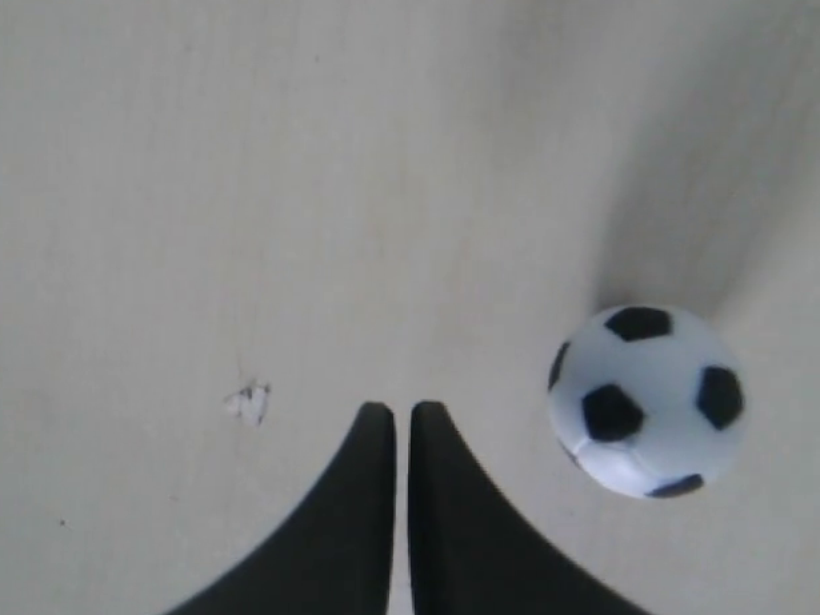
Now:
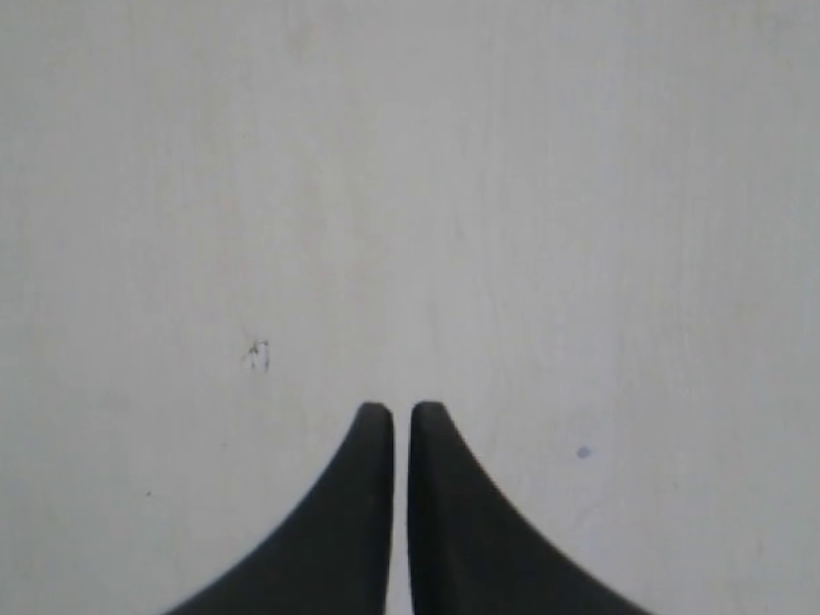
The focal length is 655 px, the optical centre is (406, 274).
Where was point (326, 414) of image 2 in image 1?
hidden
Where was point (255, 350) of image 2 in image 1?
[248, 392]
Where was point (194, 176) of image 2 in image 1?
[217, 105]
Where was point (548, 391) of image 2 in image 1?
[674, 585]
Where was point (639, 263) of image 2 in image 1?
out of view
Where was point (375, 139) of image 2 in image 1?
[538, 132]
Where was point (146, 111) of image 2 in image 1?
out of view
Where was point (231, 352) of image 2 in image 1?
[216, 384]
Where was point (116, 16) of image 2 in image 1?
out of view
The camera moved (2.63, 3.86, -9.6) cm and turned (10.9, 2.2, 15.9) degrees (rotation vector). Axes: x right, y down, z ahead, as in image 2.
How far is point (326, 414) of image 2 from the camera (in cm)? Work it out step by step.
Match in image 1: hidden, so can't triangulate
Depth by eye ≈ 24.5 cm
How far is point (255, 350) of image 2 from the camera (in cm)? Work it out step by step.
Match in image 1: (248, 392)
Lens distortion: small
Corrected for the turn = (248, 392) rotated by (-10.9, -2.2, -15.9) degrees = (270, 574)
Disparity in y = 574 - 350 = 224 px
Pixels from centre = 574 - 274 = 300 px
Depth = (focal length · move down - pixels from centre · move ahead) / disparity = (655 · 3.86 - 300 · (-9.6)) / 224 = (2528.3 - (-2880)) / 224 = 5408.3 / 224 = 24.1 cm
